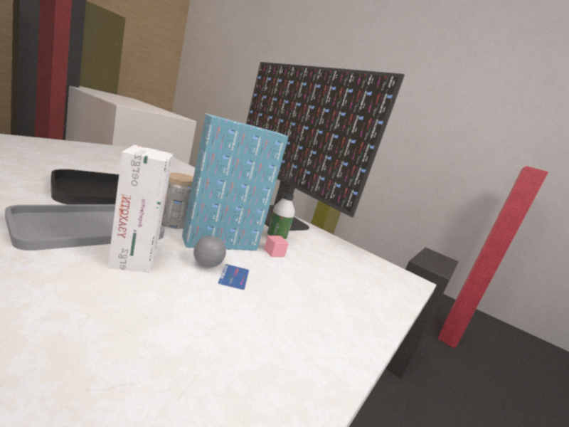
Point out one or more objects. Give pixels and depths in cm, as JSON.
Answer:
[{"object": "block", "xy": [276, 246], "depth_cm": 76.3}, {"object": "jar", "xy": [176, 200], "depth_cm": 74.4}, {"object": "bottle", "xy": [282, 217], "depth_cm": 83.9}, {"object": "box", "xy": [232, 183], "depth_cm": 68.3}]

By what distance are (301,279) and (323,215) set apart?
89.88 inches

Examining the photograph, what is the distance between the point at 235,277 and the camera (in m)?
0.63

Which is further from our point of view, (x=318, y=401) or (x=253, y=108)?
(x=253, y=108)

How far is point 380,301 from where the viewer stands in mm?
708

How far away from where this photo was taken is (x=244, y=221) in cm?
73.3

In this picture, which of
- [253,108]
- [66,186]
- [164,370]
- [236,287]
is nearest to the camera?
[164,370]

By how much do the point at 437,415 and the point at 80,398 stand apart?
5.361 feet

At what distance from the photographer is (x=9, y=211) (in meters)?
0.60

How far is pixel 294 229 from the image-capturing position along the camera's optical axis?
1005mm

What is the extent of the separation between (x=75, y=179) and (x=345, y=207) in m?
0.79

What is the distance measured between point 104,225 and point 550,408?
2.39 meters

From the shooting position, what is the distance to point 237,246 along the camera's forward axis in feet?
2.46

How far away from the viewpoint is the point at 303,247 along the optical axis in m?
0.89

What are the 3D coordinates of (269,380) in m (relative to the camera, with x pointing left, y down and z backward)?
(0.020, 0.224, -0.409)

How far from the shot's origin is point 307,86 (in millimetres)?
963

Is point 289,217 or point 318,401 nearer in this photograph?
point 318,401

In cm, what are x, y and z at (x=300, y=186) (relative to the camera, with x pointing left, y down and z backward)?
(-5.1, -8.8, -98.1)
